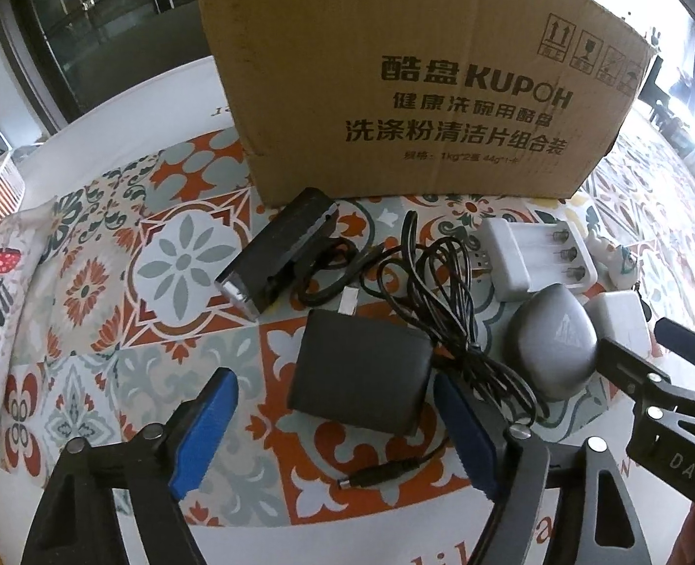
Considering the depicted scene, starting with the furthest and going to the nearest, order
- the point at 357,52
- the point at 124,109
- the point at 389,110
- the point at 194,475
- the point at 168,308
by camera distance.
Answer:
the point at 124,109, the point at 168,308, the point at 389,110, the point at 357,52, the point at 194,475

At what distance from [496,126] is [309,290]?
0.445ft

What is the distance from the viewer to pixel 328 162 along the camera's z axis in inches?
6.08

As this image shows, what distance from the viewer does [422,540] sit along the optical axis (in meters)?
0.10

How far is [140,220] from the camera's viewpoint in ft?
0.60

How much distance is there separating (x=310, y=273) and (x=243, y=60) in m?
0.11

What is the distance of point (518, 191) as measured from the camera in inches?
7.03

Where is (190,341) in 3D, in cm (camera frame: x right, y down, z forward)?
(-8.4, 3.1, 14.2)

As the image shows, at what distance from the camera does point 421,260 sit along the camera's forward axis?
15.5cm

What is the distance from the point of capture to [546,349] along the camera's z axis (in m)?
0.11

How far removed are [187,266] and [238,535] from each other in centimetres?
15.3

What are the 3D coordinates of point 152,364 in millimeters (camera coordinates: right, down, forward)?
(-107, 45, 135)

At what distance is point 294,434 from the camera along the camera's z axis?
12.2 centimetres

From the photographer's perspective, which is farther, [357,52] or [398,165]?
[398,165]

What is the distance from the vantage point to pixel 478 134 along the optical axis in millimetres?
139

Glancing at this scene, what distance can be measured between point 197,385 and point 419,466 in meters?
0.12

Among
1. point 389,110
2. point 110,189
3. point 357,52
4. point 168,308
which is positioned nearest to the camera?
point 357,52

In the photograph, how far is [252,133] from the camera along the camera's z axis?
5.06 inches

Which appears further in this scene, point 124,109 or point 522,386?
point 124,109

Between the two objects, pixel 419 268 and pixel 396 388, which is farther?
pixel 419 268

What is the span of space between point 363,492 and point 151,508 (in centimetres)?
9.7

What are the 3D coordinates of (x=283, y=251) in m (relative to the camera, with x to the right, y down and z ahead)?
(-0.029, -0.014, 0.135)

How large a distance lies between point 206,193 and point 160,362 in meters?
0.12
